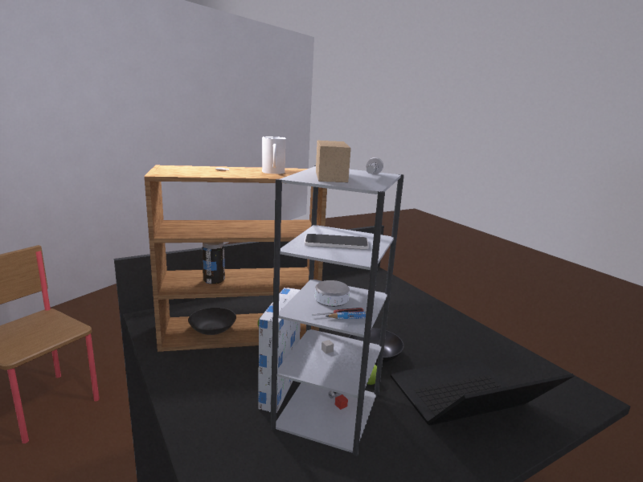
distance from camera to the jar located at (213, 263)? (Unit: feet)
5 feet.
How far off is the bowl located at (212, 320) from whoever took this picture?
(A) 5 feet
(B) 3 feet
(C) 8 feet
A
How far away from the viewer does the can located at (332, 293) sit?
(A) 5 feet
(B) 3 feet
(C) 8 feet
(D) 12 feet
B
Check which of the box located at (333, 161) and the spot at (170, 293) is farther from the camera.
(A) the box located at (333, 161)
(B) the spot at (170, 293)
B
Say how much deeper the spot at (202, 303) sits than the spot at (546, 381).
(A) 3 feet
(B) 2 feet
B
Range to the spot at (500, 377)?
(A) 4 feet
(B) 3 feet
A
Estimate the distance from the camera to the spot at (156, 286).
(A) 4 feet
(B) 13 feet
(C) 7 feet
(D) 2 feet
A
So how far away from us is the spot at (218, 330) in this picture?
(A) 5 feet
(B) 9 feet
(C) 2 feet
A
